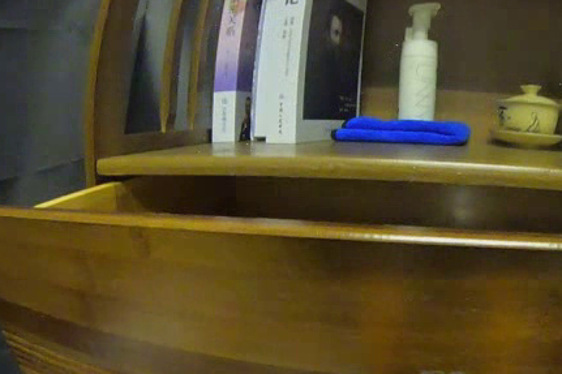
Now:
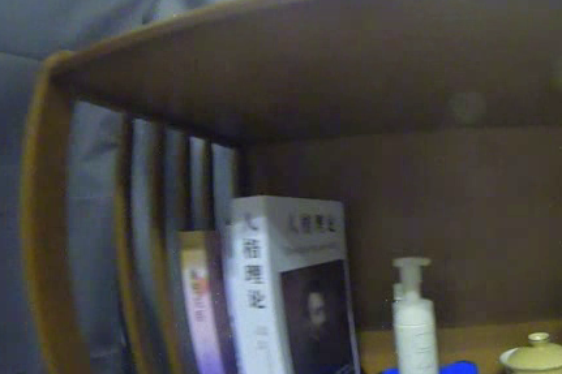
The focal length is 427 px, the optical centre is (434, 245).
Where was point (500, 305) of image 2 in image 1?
[496, 82]
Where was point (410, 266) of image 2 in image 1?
[422, 12]
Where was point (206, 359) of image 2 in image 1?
[224, 69]
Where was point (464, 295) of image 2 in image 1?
[465, 68]
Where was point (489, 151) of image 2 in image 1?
out of view
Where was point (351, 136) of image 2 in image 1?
out of view
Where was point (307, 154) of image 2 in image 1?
out of view
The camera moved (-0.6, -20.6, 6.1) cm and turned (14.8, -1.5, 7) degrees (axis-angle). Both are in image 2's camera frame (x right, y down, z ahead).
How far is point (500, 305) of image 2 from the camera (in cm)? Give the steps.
Match in image 1: (496, 82)
Lens distortion: too large to triangulate
Depth: about 52.6 cm
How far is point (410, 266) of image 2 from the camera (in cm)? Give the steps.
Match in image 1: (422, 12)
Lens distortion: too large to triangulate
Depth: about 42.2 cm
